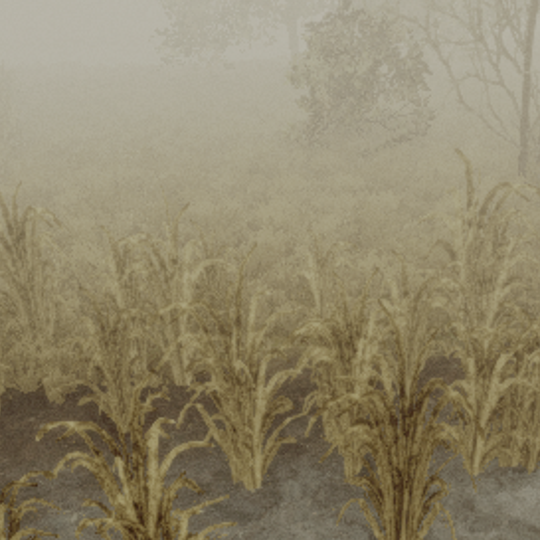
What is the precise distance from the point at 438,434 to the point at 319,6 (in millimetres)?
23747

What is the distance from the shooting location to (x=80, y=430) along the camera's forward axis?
11.3 ft

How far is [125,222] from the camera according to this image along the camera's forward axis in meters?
9.75

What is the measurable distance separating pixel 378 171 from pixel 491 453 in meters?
6.73

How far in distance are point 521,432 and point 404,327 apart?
4.33 ft

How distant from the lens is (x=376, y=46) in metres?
14.1

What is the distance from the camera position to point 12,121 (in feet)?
54.9

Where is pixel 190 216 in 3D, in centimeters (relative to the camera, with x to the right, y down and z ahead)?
(-126, -84, 988)

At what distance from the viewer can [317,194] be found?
425 inches

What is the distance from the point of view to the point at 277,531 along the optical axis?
177 inches

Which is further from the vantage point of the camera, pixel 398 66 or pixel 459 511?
pixel 398 66

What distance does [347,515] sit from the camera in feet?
15.1

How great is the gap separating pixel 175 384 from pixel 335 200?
496 cm

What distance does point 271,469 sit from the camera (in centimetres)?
505

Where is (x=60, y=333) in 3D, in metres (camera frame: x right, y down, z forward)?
(-2.21, 0.66, 6.58)

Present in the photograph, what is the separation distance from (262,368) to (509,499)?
6.81 ft

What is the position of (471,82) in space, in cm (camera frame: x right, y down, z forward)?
(668, -628, 2128)

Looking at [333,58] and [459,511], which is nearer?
[459,511]

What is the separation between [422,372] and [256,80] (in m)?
20.5

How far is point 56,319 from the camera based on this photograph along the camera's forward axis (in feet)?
21.6
